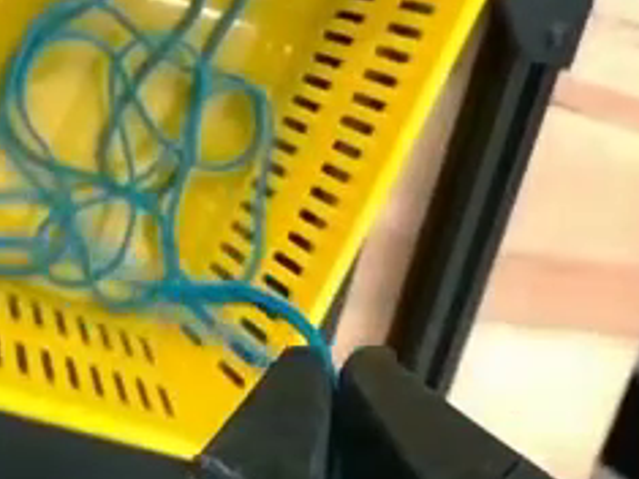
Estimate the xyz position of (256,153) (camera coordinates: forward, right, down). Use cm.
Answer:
(26.0, -1.9, -2.5)

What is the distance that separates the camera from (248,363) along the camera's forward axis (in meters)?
0.250

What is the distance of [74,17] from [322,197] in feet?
0.267

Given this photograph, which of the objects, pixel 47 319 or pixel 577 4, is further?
pixel 577 4

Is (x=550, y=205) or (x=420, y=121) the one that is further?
(x=550, y=205)

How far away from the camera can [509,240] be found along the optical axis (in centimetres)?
32.5

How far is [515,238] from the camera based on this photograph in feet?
1.068

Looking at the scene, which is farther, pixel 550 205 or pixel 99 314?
pixel 550 205

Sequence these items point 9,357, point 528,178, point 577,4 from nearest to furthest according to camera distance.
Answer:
point 9,357 < point 577,4 < point 528,178

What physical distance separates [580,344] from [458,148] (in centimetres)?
10.9

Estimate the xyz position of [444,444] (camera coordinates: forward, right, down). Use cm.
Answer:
(7.8, 1.1, 1.8)

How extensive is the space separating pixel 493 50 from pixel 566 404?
0.506 ft

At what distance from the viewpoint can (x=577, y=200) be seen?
0.334 m

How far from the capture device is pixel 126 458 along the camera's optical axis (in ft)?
0.937

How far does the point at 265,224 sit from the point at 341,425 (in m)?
0.162

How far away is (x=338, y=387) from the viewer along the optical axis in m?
0.094

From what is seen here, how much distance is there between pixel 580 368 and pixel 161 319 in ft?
0.595

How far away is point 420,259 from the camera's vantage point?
12.13 inches

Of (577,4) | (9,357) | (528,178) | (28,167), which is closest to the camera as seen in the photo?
(9,357)

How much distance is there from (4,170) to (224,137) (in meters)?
0.063

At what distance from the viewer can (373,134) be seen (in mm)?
230

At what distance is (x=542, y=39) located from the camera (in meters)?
0.279

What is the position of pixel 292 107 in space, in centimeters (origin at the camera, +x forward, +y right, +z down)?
(25.8, -0.8, -3.8)
